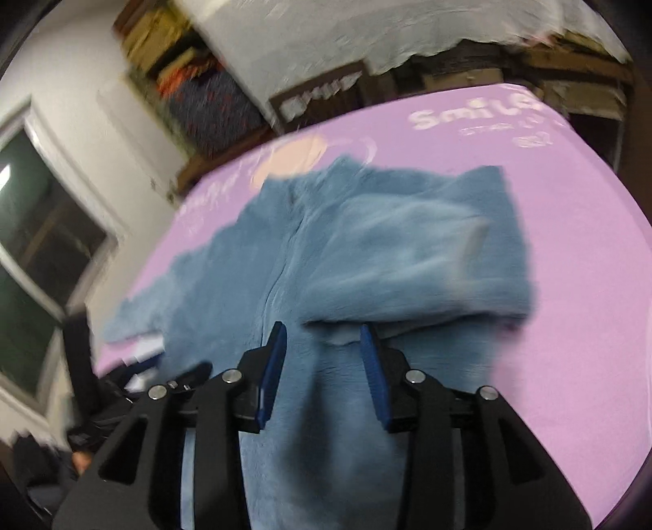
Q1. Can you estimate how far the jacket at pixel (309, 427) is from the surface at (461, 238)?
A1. around 14.4 centimetres

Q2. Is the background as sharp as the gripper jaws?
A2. No, it's blurrier.

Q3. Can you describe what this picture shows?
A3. A partly folded blue garment lies on a purple-pink covered surface in front of two black gripper jaws, with a cluttered room behind.

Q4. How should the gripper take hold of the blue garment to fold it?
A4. Pinch a single edge or sleeve gently and lift it slowly so the fabric doesn't bunch up.

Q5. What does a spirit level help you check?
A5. It shows whether a surface is perfectly horizontal or vertical.

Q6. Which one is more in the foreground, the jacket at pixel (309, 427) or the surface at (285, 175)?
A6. the jacket at pixel (309, 427)

